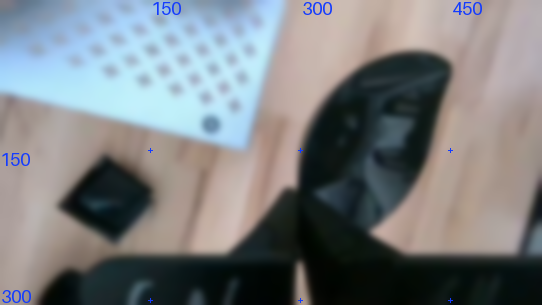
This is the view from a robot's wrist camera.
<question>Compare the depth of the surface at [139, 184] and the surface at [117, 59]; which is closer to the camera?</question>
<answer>the surface at [117, 59]</answer>
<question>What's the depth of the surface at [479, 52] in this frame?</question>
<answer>35.4 cm</answer>
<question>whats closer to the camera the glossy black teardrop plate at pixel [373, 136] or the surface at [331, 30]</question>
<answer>the glossy black teardrop plate at pixel [373, 136]</answer>
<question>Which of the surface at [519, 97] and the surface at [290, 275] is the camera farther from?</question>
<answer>the surface at [519, 97]</answer>
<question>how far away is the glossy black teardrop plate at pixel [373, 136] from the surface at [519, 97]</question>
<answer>40.4 cm</answer>
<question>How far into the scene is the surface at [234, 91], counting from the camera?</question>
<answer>14.4 cm</answer>
